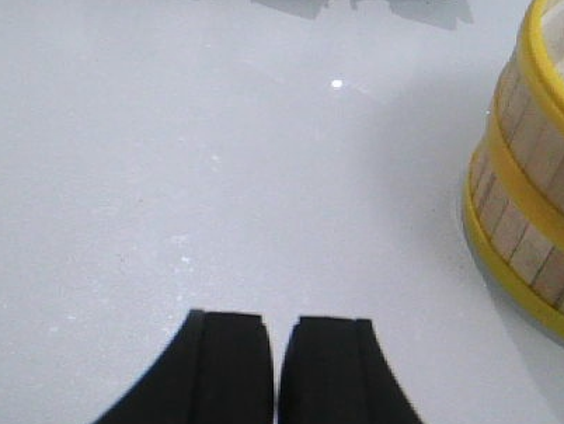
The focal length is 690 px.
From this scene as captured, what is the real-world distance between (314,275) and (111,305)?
114 mm

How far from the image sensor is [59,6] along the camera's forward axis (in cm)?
55.8

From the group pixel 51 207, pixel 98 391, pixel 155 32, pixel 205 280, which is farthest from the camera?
pixel 155 32

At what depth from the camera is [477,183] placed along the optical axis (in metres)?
0.418

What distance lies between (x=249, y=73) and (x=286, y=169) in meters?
0.105

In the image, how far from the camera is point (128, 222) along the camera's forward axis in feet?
1.334

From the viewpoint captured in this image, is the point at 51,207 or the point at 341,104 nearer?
the point at 51,207

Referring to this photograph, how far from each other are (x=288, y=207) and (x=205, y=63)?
156 mm

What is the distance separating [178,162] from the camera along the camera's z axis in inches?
17.52

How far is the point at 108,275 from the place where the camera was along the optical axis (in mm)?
380

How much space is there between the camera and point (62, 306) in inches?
14.36

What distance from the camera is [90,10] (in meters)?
0.557

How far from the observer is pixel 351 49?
550 millimetres

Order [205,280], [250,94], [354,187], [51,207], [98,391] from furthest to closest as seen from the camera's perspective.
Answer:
[250,94] → [354,187] → [51,207] → [205,280] → [98,391]

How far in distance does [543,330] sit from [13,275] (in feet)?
0.955

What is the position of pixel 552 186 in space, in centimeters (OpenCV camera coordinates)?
(13.1, -1.3, 33.6)

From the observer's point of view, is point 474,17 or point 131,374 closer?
point 131,374

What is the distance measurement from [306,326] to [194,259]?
0.285 metres

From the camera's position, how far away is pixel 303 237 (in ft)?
1.350

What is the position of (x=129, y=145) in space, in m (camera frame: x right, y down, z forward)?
(-0.100, -0.044, 0.451)

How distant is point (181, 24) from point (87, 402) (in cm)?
33.0

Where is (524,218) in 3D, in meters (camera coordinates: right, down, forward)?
(0.127, 0.003, 0.364)

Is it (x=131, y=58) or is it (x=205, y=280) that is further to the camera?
(x=131, y=58)
